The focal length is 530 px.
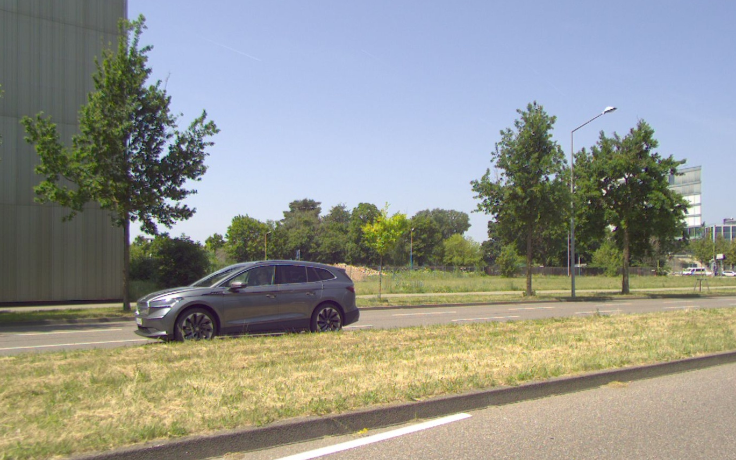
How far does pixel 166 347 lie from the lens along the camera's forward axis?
23.7ft

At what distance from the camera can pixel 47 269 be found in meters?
22.2

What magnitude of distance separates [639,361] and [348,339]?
4.16 m

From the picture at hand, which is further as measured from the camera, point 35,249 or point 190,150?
point 35,249

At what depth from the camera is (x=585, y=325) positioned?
1109 cm

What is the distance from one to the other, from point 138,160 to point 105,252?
7295 mm

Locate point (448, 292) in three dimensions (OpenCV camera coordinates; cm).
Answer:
(444, 335, 2972)

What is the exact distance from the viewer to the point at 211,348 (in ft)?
23.9

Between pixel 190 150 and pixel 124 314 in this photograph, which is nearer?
pixel 124 314

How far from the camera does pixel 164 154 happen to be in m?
18.1

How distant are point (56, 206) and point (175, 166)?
841 centimetres

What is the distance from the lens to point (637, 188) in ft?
112

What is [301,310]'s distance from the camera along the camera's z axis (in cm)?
1054

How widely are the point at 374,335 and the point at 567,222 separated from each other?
80.8ft

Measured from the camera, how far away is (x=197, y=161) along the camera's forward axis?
18.5 m

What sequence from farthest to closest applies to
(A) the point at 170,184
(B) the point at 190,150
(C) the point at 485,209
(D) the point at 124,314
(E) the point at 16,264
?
1. (C) the point at 485,209
2. (E) the point at 16,264
3. (B) the point at 190,150
4. (A) the point at 170,184
5. (D) the point at 124,314

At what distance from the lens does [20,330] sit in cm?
1221

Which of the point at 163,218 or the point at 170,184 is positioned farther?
the point at 163,218

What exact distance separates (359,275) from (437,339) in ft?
11.5

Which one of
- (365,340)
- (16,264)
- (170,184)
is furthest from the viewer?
(16,264)

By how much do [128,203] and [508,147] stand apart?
20.3 meters

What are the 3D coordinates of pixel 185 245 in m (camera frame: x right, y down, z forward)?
(-10.69, 0.85, 30.45)

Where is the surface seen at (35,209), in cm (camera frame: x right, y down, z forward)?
(-1430, -88, 2207)
